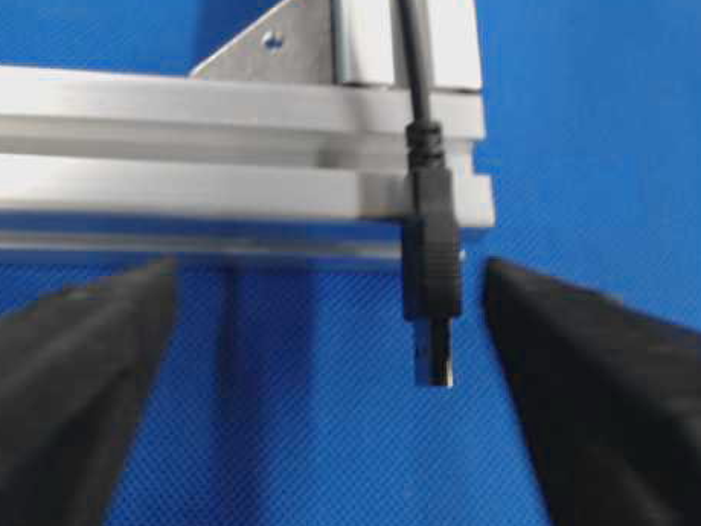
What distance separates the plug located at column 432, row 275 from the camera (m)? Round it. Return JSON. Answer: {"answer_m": 0.18}
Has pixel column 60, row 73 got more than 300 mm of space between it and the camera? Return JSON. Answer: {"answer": false}
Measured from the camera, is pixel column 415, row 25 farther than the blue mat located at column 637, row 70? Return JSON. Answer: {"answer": false}
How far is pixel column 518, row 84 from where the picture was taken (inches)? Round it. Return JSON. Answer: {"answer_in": 9}
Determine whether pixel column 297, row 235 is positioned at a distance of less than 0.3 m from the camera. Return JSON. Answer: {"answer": true}
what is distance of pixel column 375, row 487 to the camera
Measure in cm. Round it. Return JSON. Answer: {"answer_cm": 20}
